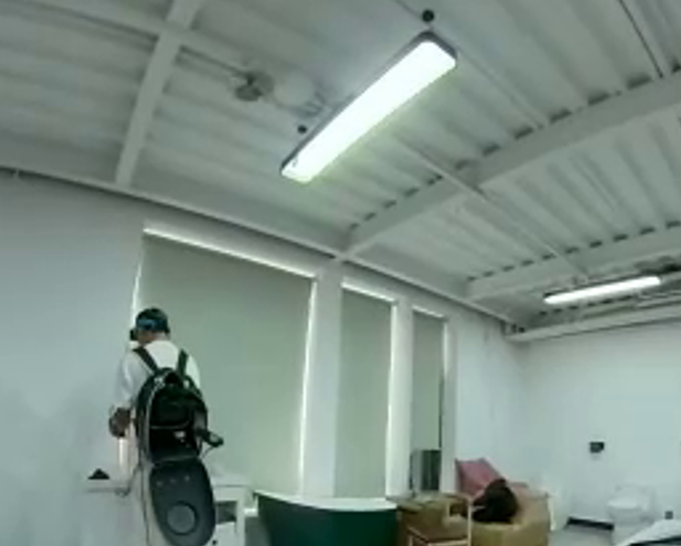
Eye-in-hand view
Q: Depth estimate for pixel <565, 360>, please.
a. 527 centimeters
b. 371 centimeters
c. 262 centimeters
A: a
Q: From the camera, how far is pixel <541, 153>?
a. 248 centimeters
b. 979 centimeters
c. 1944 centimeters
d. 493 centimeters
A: a
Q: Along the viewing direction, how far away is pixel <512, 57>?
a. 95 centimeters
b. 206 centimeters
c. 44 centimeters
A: b
